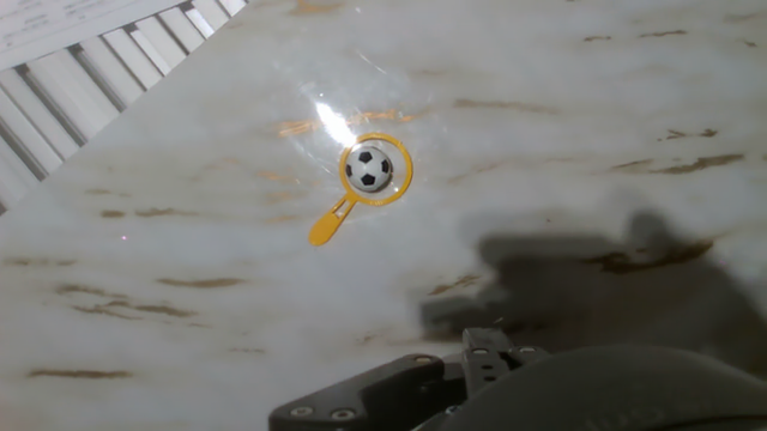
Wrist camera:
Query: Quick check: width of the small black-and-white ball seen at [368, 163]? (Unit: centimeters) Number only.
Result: 3.6
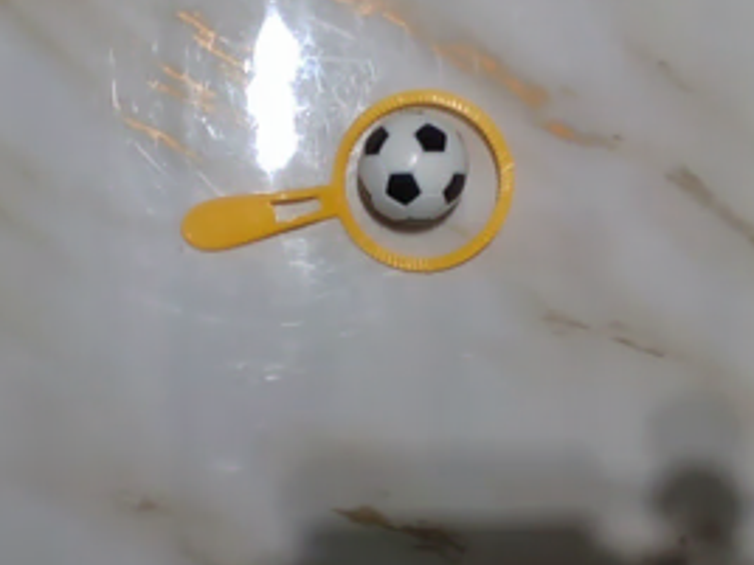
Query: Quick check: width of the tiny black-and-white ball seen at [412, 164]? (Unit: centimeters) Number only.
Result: 3.3
